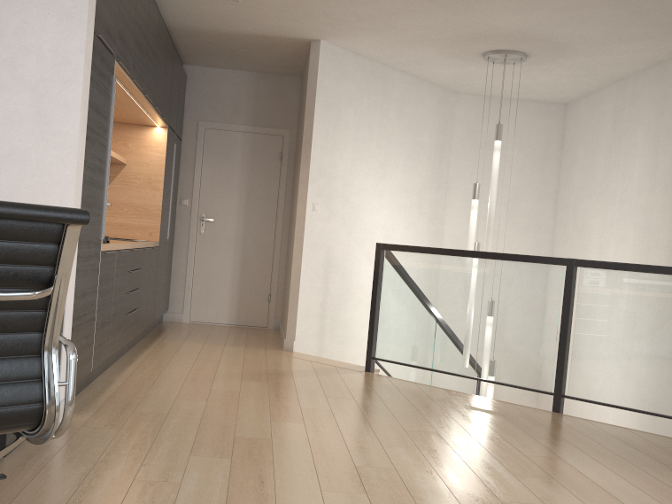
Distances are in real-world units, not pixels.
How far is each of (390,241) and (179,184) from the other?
2.32 meters

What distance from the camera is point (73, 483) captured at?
113 inches

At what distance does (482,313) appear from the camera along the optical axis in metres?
5.48

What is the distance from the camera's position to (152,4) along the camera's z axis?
18.4 ft

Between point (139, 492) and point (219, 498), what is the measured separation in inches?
11.5

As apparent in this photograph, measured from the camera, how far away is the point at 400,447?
3817 mm

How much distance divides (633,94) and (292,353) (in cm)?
380

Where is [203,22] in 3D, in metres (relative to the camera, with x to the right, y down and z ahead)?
(-1.10, -1.90, 6.55)

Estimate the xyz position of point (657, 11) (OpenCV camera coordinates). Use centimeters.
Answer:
(215, -161, 536)

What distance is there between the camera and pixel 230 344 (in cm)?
694

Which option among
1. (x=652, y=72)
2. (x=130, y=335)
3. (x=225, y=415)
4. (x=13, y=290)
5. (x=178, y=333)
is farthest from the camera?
(x=178, y=333)

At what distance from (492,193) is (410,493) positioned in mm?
3970

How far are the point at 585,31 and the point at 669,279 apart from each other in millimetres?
2180

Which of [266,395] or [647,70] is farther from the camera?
[647,70]

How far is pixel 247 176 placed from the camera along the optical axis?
8331 mm

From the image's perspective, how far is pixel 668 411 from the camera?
4.68 meters

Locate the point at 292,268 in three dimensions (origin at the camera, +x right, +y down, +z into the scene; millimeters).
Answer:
(-381, 148, 6871)

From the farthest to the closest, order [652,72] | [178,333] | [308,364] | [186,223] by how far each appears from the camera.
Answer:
[186,223] → [178,333] → [652,72] → [308,364]

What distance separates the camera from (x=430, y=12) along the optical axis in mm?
5779

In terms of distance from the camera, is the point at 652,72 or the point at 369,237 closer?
the point at 652,72

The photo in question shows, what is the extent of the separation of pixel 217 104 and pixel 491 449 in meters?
5.43

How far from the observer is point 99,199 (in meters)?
4.31
